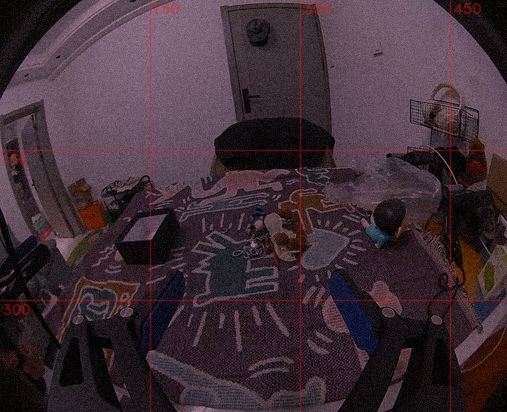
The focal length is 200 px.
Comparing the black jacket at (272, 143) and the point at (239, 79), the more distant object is the point at (239, 79).
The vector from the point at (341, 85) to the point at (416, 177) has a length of 137.9 centimeters.
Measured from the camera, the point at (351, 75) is 100.3 centimeters away.
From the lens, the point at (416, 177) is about 29.6 centimeters away.
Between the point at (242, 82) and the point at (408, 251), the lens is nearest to the point at (408, 251).
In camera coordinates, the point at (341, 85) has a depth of 119.3 centimeters.
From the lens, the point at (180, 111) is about 152.5 centimeters away.
